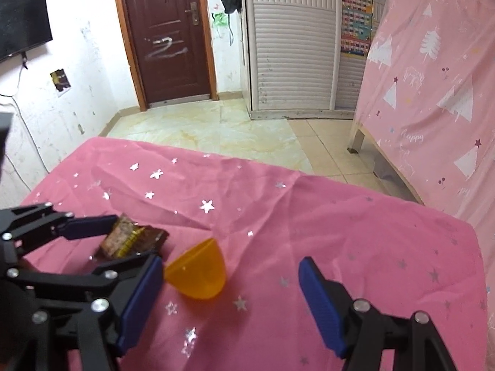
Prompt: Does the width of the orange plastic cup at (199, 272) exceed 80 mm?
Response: no

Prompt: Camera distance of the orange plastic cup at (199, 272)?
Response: 0.131 m

